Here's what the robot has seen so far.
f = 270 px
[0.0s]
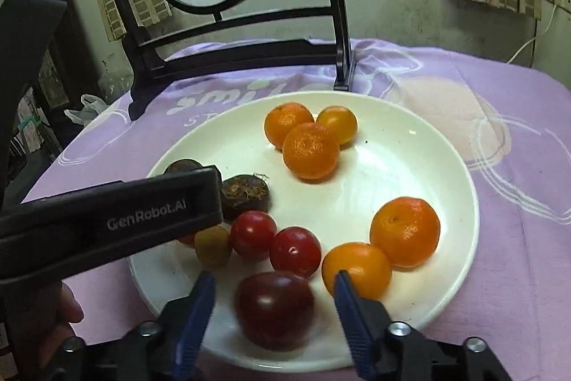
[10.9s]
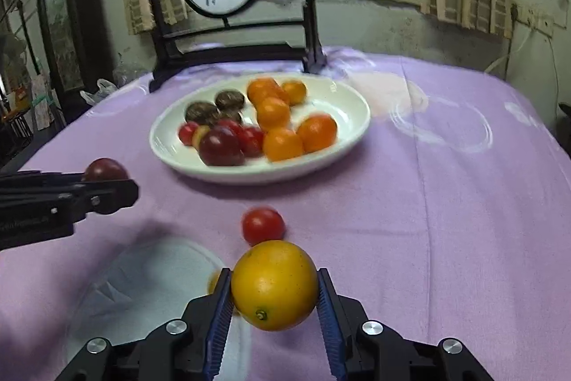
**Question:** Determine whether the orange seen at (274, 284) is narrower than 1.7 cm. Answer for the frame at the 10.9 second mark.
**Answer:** no

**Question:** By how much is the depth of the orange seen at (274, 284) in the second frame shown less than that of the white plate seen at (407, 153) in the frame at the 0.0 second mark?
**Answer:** 11.5 cm

